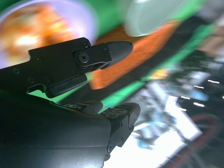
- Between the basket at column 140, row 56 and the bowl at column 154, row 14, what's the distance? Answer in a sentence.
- In the real scene, the basket at column 140, row 56 and the bowl at column 154, row 14 are separated by 21.6 centimetres, point to point.
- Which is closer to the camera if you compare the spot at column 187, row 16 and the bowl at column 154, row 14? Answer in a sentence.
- Looking at the spot at column 187, row 16 and the bowl at column 154, row 14, what sits nearer the lens is the bowl at column 154, row 14.
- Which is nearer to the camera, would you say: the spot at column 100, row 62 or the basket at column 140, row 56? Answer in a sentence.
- Out of the spot at column 100, row 62 and the basket at column 140, row 56, closest to the camera is the spot at column 100, row 62.
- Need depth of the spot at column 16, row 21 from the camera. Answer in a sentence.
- The distance from the camera to the spot at column 16, row 21 is 18.3 centimetres.
